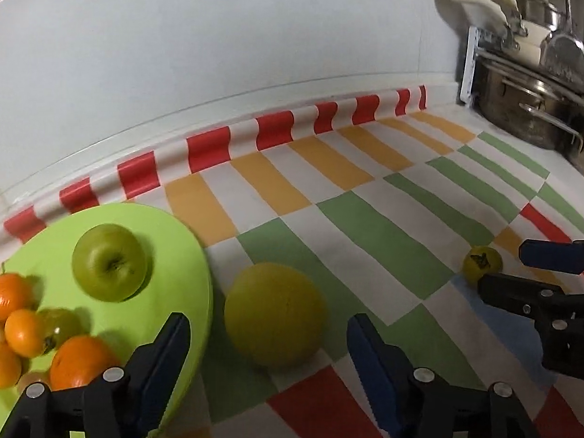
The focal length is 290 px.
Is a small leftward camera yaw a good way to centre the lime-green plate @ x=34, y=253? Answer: yes
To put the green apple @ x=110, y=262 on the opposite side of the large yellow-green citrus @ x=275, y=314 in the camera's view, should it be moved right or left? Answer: right
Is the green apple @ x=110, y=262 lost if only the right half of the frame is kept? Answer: yes
